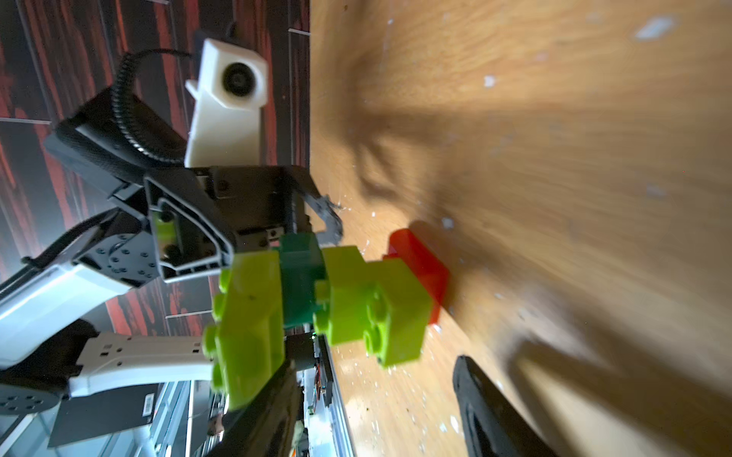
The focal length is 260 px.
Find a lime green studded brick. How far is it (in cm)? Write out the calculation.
Location: (245, 340)
Edges: (204, 332), (282, 328)
Size in pixels = sqrt((282 - 204)**2 + (332 - 328)**2) = 78 px
True size ~ 2.7 cm
Depth = focal length * true size / size in pixels = 260 * 2.7 / 78 = 9.0 cm
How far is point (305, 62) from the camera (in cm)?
64.0
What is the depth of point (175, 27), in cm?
54.4
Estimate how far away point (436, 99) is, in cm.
12.4
